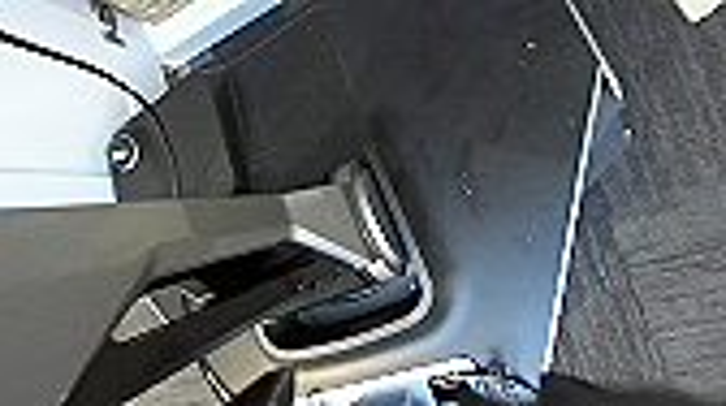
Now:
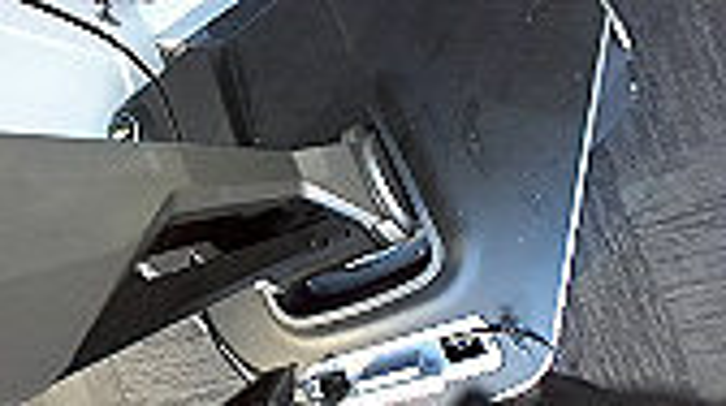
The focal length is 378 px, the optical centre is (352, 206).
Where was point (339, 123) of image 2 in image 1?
[334, 154]
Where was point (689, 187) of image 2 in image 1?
[683, 228]
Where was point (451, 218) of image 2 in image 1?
[442, 258]
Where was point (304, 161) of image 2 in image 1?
[295, 205]
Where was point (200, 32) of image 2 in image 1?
[204, 54]
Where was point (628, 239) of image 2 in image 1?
[621, 277]
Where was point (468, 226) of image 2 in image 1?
[459, 268]
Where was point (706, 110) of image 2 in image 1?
[700, 152]
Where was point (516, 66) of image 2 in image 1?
[510, 110]
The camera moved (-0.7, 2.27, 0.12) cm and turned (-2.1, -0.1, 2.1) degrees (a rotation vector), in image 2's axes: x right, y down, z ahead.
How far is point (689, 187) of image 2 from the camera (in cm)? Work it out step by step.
In image 1: (683, 228)
Lens distortion: small
With the camera's turn undone = (683, 228) rotated by (2.1, 0.1, -2.1) degrees = (684, 202)
Disparity in y = 202 - 187 = 15 px
Pixels from centre = 202 - 206 = -4 px
Depth = (focal length * move down - pixels from centre * move ahead) / disparity = (378 * 2.27 - (-4) * 0.12) / 15 = (858.06 - (-0.48)) / 15 = 858.54 / 15 = 57.2 cm
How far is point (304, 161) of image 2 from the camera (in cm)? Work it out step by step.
In image 1: (295, 205)
Lens distortion: small
With the camera's turn undone = (295, 205) rotated by (2.1, 0.1, -2.1) degrees = (295, 193)
Disparity in y = 193 - 161 = 32 px
Pixels from centre = 193 - 206 = -13 px
Depth = (focal length * move down - pixels from centre * move ahead) / disparity = (378 * 2.27 - (-13) * 0.12) / 32 = (858.06 - (-1.56)) / 32 = 859.62 / 32 = 26.9 cm
